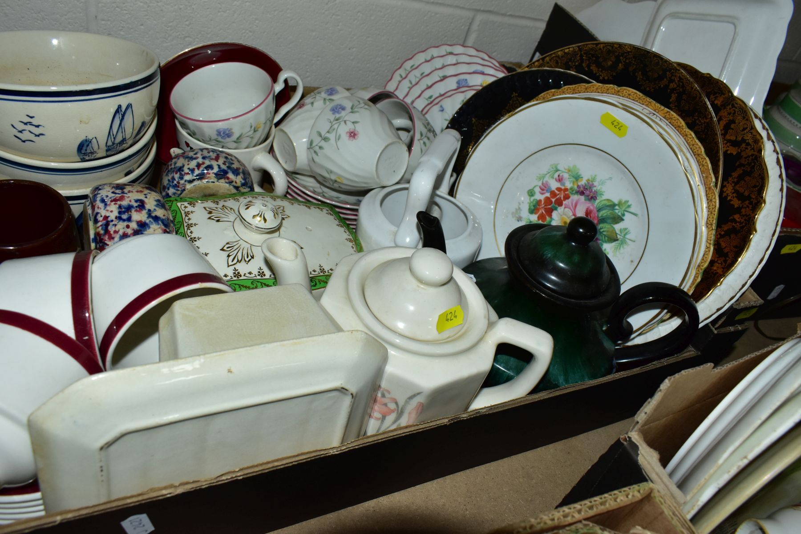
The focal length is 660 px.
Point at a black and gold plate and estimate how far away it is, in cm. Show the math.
Location: (734, 180)
Edges: (708, 294), (727, 86)
Size in the image = √((727 − 708)² + (294 − 86)²) = 209 px
Real size ≈ 16.4 cm
Distance = focal length × real size ÷ size in the image = 660 × 16.4 ÷ 209 = 51.8 cm
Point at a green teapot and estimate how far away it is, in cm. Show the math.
Location: (574, 303)
Edges: (473, 262), (680, 351)
Size in the image = √((680 − 473)² + (351 − 262)²) = 225 px
Real size ≈ 16.0 cm
Distance = focal length × real size ÷ size in the image = 660 × 16.0 ÷ 225 = 46.9 cm
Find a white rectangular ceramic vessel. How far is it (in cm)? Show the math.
Location: (202, 417)
Edges: (36, 458), (382, 371)
Size in the image = √((382 − 36)² + (458 − 371)²) = 357 px
Real size ≈ 17.9 cm
Distance = focal length × real size ÷ size in the image = 660 × 17.9 ÷ 357 = 33.1 cm
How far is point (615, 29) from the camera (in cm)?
69.6
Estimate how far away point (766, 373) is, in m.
0.36
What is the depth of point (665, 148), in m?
0.51
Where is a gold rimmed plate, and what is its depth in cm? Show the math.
Location: (587, 186)
Edges: (476, 145), (700, 229)
Size in the image = √((700 − 476)² + (229 − 145)²) = 239 px
Real size ≈ 20.5 cm
Distance = focal length × real size ÷ size in the image = 660 × 20.5 ÷ 239 = 56.6 cm
